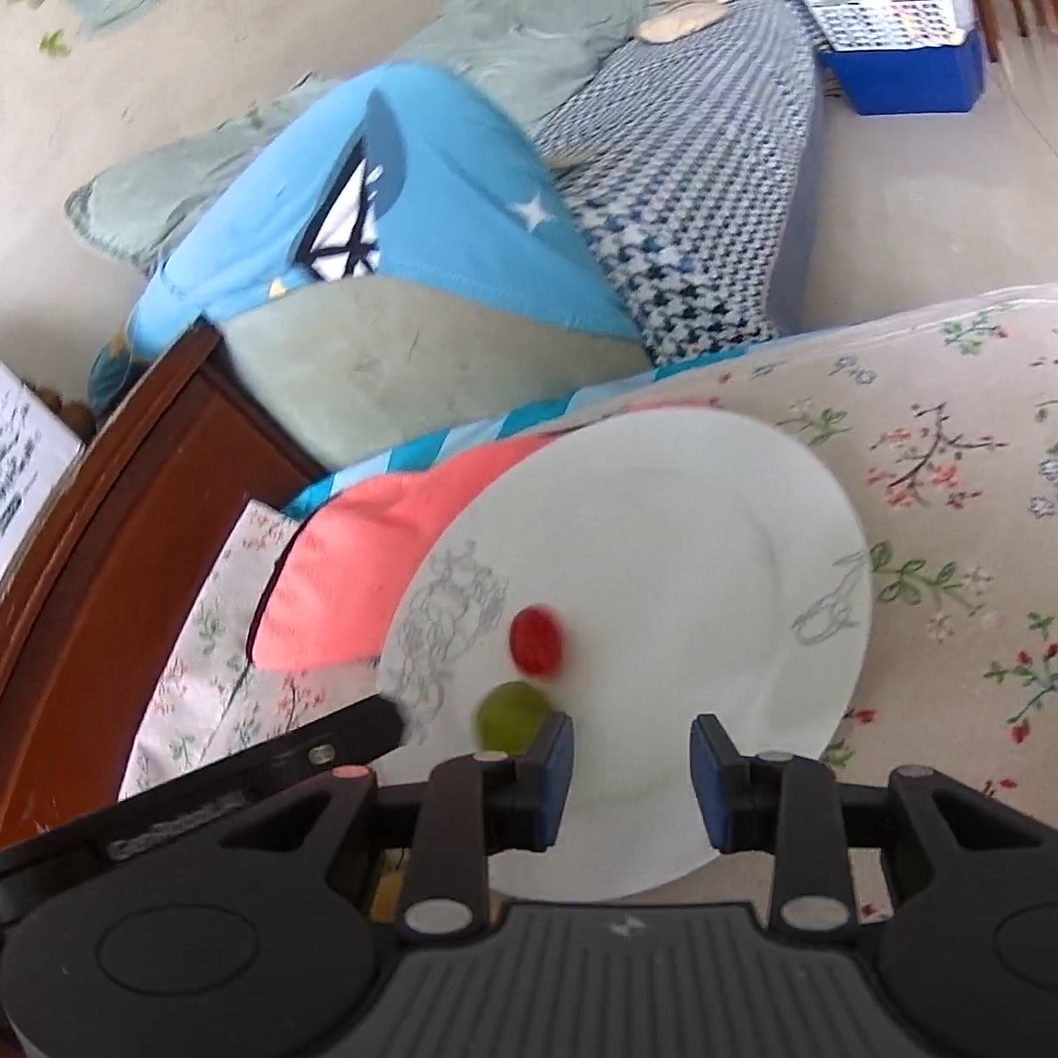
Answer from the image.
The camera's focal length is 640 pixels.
Planning a pinch grasp on the tomato: how wide is it?
Answer:
2.2 centimeters
Please identify which of the tomato and the floral-print cushion is nearest the camera.
Answer:
the floral-print cushion
What's the length of the vector from the floral-print cushion at (1021, 533) to the tomato at (536, 637)?
Answer:
18.1 centimeters
